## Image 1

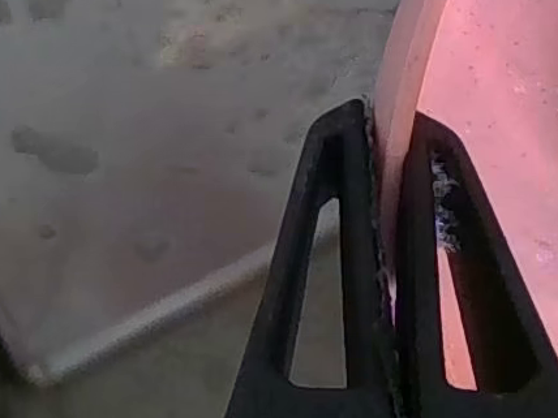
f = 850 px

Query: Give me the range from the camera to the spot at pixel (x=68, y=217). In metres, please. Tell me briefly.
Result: Looks like 0.40 m.
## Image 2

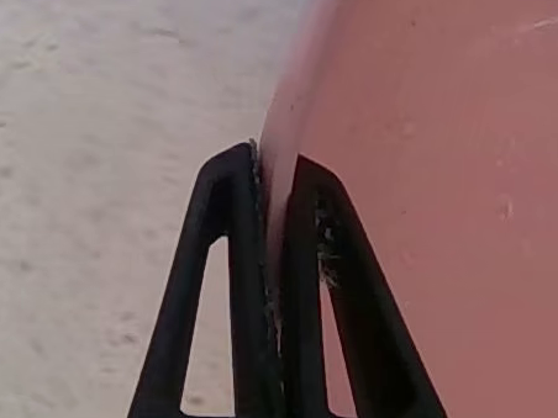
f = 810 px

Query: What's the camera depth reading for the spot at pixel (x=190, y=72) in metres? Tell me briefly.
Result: Roughly 0.23 m.
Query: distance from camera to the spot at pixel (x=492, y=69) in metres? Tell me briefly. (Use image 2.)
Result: I'd say 0.17 m.
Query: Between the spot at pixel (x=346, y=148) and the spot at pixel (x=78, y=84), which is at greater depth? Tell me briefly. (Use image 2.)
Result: I'd go with the spot at pixel (x=78, y=84).
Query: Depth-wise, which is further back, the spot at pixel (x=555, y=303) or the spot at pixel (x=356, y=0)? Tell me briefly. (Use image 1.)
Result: The spot at pixel (x=356, y=0).
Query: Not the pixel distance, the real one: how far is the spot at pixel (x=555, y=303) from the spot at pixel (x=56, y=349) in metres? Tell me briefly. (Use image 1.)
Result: 0.28 m or so.
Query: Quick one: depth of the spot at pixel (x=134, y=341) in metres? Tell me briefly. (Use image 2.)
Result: Estimated at 0.25 m.
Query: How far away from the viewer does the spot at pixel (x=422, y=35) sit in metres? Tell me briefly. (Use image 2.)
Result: Approximately 0.16 m.
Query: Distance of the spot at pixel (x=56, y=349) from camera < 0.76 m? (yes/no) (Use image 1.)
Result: Yes
